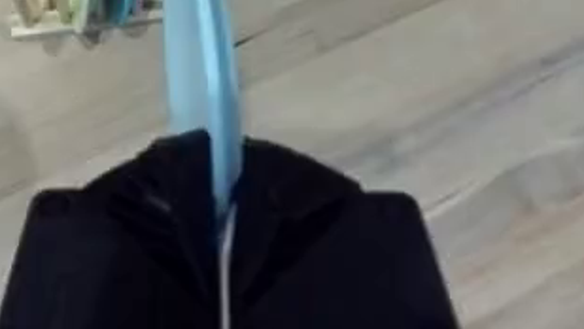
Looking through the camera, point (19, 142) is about 0.468 m away.
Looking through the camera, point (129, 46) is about 0.493 m away.
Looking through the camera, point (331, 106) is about 0.526 m away.
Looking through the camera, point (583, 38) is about 0.585 m away.
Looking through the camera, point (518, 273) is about 0.547 m away.
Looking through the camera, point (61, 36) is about 0.482 m away.
